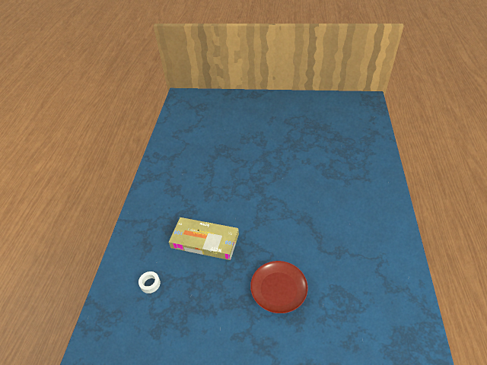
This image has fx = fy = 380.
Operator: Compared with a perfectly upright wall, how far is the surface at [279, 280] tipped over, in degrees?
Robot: 90 deg
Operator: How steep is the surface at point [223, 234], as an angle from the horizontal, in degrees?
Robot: 0 deg
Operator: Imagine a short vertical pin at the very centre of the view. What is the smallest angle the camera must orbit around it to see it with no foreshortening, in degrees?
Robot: 47 deg
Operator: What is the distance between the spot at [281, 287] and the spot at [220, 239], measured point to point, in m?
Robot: 0.199 m
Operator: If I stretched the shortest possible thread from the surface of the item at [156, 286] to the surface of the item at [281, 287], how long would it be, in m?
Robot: 0.229 m
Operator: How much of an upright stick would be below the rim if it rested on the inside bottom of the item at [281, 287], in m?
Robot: 0.015 m
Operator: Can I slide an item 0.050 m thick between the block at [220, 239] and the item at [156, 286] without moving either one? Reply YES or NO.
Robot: YES
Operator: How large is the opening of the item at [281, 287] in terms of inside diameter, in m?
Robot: 0.135 m
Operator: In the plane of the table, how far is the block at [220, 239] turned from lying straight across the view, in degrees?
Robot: 15 deg
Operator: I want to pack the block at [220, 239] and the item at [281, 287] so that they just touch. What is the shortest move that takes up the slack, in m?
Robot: 0.078 m
